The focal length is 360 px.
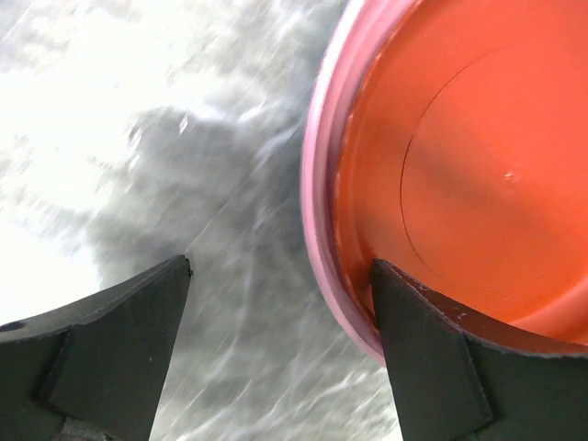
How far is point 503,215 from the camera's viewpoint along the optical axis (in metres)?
0.16

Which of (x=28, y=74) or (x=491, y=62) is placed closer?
(x=28, y=74)

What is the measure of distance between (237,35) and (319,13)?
3.7 cm

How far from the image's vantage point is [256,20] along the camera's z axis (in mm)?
144

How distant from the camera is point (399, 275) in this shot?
12.0cm

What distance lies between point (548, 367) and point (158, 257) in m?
0.14

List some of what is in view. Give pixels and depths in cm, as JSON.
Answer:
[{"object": "red plate", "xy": [478, 174], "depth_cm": 15.6}]

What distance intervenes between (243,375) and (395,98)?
0.14 m

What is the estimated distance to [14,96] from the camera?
0.12 meters

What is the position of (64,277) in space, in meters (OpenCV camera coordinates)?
(-0.089, 0.021, 0.139)

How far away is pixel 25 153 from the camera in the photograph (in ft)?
0.42

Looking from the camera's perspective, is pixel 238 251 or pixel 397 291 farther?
pixel 238 251

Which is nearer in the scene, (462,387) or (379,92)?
(462,387)

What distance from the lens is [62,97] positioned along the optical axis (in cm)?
12.8

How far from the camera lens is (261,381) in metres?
0.17

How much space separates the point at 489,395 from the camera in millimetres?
60

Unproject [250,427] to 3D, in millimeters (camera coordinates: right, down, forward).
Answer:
(-21, 102, 177)

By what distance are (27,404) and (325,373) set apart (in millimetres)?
146
